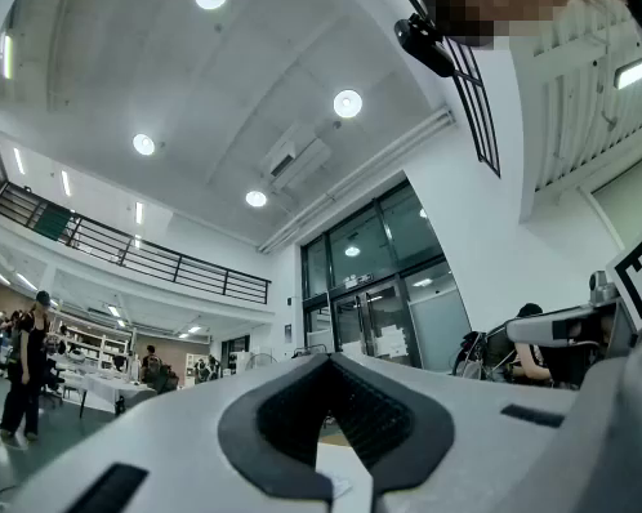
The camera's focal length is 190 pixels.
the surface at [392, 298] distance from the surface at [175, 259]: 5.05 m
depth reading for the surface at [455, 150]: 3.08 m
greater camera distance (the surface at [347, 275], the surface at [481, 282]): the surface at [347, 275]
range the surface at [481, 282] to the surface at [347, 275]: 2.77 m
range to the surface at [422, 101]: 3.52 m
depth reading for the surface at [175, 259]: 4.22 m
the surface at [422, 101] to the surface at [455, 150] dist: 1.63 m
